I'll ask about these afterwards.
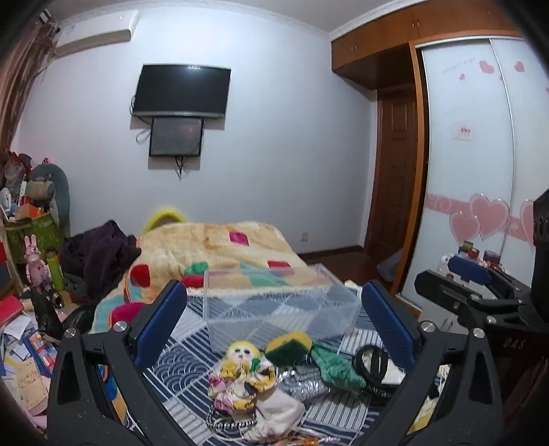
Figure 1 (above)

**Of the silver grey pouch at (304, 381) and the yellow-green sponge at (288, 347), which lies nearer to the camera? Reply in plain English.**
The silver grey pouch is closest.

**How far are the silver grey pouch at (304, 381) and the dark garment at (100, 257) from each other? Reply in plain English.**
Around 0.76m.

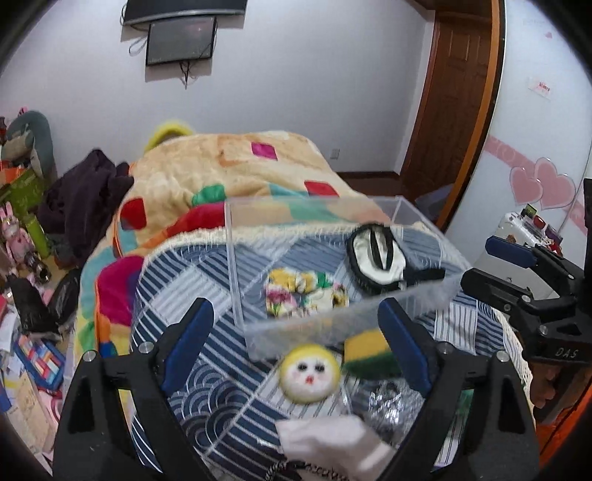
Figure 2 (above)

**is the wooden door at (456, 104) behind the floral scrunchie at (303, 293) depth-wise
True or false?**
True.

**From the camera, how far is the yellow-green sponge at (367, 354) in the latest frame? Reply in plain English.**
Approximately 0.16m.

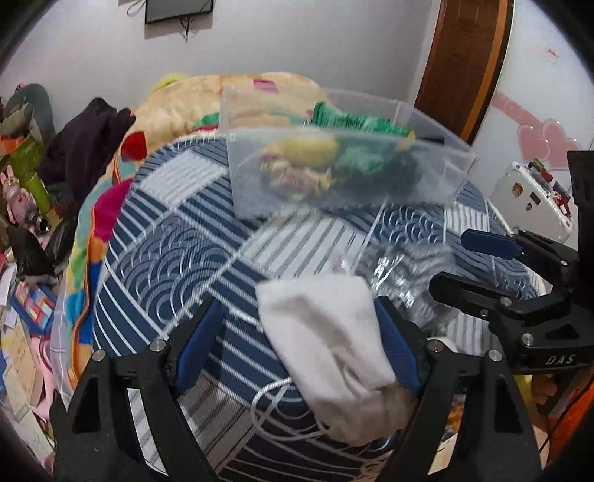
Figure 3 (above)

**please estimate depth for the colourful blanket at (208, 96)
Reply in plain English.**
I'd estimate 0.54m.

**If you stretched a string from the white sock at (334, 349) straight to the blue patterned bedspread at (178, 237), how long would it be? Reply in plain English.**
About 0.13m, straight-line.

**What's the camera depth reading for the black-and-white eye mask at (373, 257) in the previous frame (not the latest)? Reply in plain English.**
Close to 0.28m.

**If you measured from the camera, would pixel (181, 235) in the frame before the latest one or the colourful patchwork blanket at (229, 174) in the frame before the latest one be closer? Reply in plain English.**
It looks like pixel (181, 235) in the frame before the latest one is nearer.

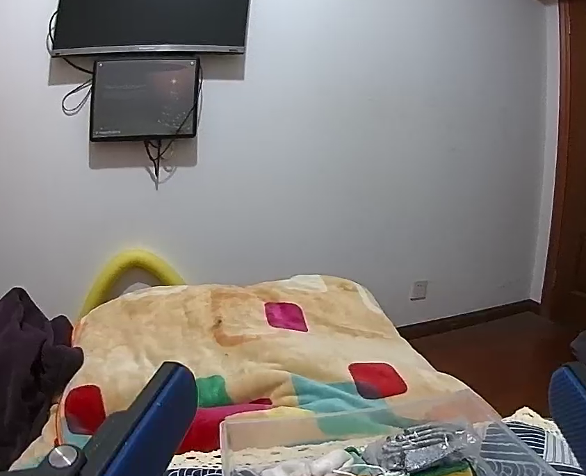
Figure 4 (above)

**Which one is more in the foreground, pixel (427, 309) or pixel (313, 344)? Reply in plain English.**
Should be pixel (313, 344).

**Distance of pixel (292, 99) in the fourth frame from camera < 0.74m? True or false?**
False.

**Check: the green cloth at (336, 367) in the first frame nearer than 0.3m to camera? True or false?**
True.

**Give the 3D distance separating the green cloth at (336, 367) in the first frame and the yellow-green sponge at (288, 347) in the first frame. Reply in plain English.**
roughly 0.07m

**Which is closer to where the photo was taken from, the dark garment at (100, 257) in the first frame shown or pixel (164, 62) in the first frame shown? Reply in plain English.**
The dark garment at (100, 257) in the first frame shown is closest.

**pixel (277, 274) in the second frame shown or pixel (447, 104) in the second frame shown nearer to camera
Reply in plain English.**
Pixel (277, 274) in the second frame shown is closer to the camera.

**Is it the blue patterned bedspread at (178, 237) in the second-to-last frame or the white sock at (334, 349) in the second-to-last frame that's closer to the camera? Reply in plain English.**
The white sock is closer.

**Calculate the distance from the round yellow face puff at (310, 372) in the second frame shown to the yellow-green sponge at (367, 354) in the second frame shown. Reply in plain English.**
Approximately 0.05m.

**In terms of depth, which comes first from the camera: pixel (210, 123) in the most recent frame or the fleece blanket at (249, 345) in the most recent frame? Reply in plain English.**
The fleece blanket at (249, 345) in the most recent frame, it seems.

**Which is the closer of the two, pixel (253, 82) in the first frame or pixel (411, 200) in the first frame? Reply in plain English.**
Looks like pixel (253, 82) in the first frame.

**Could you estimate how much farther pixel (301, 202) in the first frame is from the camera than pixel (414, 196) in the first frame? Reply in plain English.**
Pixel (301, 202) in the first frame is farther by 0.82m.

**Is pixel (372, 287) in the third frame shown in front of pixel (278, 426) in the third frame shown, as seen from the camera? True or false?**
False.

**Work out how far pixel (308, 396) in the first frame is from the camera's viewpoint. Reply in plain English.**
0.19m.

